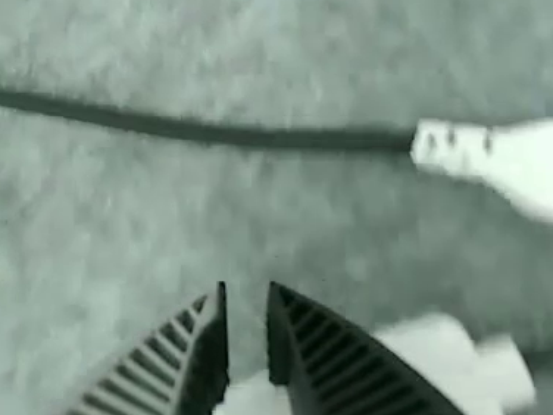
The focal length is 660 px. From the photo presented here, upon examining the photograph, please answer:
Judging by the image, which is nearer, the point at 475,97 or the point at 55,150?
the point at 475,97

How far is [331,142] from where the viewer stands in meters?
0.149

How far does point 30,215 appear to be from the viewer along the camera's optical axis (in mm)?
162

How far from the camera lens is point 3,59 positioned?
6.85 inches

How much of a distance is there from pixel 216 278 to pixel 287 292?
31 mm

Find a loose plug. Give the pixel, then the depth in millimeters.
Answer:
(536, 169), 128 millimeters

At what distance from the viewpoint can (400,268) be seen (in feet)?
0.458

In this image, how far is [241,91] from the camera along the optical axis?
15.7cm

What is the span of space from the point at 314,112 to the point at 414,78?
24mm

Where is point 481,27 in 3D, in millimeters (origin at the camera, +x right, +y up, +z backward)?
(46, 41, -148)

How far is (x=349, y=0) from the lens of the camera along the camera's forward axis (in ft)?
0.513

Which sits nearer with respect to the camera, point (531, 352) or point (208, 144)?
point (531, 352)

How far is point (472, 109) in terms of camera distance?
144 millimetres

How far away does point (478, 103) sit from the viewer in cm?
14.4

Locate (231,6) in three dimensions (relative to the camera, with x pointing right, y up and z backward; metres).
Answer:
(-0.011, 0.050, -0.163)

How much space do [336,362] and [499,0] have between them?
0.306 ft

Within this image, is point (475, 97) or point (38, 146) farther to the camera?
point (38, 146)

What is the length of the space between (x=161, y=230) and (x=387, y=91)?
6.1 centimetres
